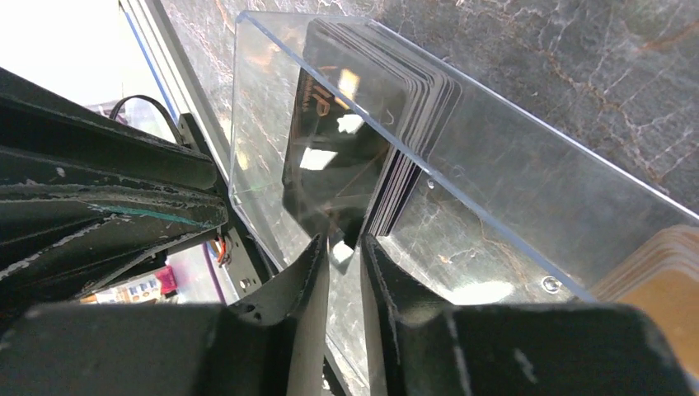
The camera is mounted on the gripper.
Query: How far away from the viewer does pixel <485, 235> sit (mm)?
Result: About 146 millimeters.
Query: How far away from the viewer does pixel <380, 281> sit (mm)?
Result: About 92 millimeters.
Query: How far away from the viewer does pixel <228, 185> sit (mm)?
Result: About 344 millimeters.
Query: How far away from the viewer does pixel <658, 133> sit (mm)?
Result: About 96 millimeters.
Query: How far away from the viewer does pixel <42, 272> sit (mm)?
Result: About 105 millimeters.
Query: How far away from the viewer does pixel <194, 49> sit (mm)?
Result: About 318 millimeters.
